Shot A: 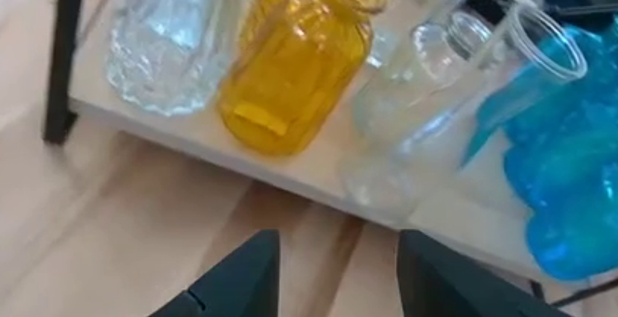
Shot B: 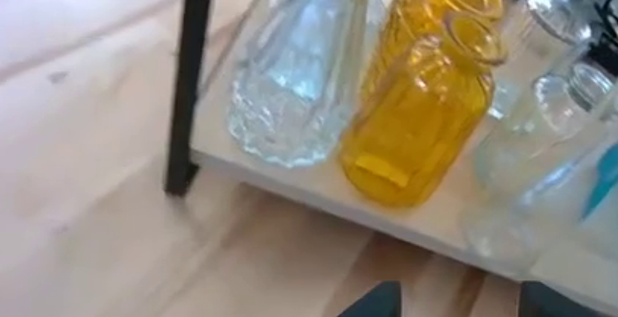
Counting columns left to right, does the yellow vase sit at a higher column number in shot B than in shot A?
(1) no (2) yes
(2)
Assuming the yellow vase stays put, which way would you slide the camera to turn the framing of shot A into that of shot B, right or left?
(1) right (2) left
(2)
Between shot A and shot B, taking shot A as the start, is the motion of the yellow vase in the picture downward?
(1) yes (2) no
(1)
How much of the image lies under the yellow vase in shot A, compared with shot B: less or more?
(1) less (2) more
(2)
